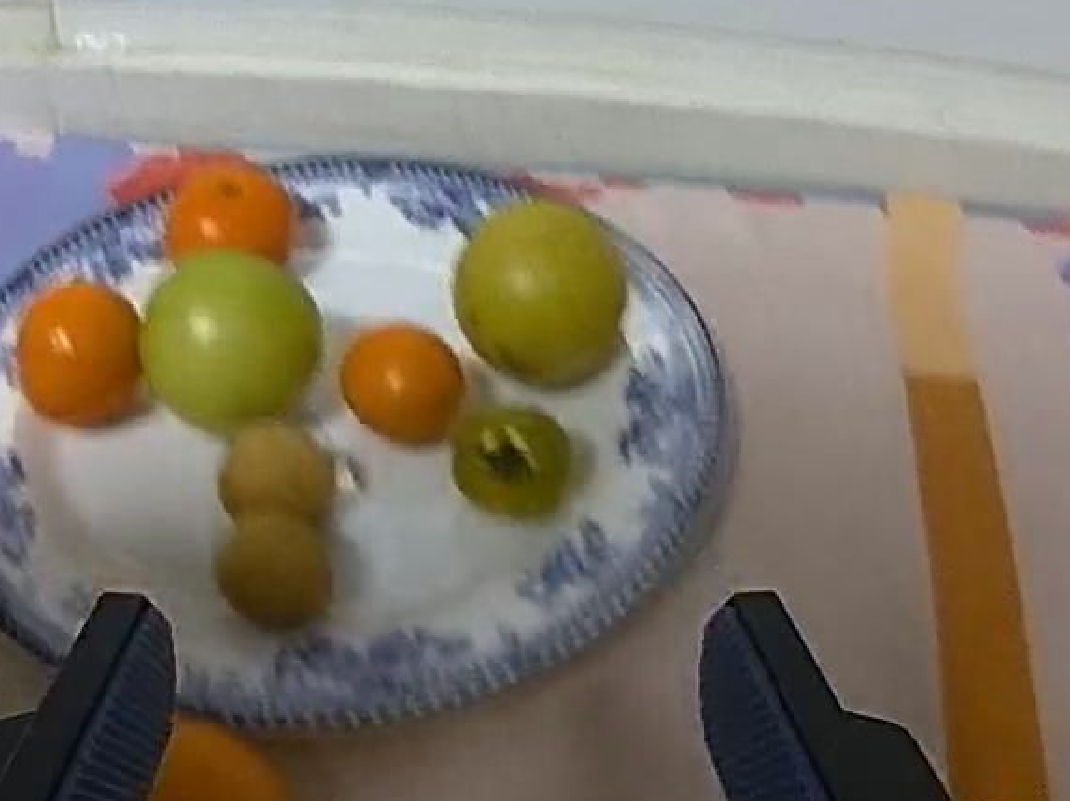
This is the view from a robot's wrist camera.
### Is the horizontal gap from the big green fruit at 228,329 to the left edge bigger than half the image width?
no

### In a selfie-style mirrored version of this photo, is the orange at 83,329 on the right side?
yes

